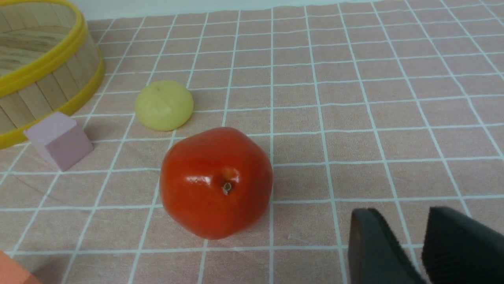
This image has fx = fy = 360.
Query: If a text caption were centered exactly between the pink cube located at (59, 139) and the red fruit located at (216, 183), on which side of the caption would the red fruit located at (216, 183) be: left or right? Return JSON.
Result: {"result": "right"}
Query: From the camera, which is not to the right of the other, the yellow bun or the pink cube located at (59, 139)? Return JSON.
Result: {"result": "the pink cube"}
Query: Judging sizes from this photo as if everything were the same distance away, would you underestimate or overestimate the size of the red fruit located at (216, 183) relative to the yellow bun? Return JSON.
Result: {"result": "overestimate"}
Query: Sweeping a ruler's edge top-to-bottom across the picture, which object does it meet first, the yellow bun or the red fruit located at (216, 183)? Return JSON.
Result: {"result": "the yellow bun"}
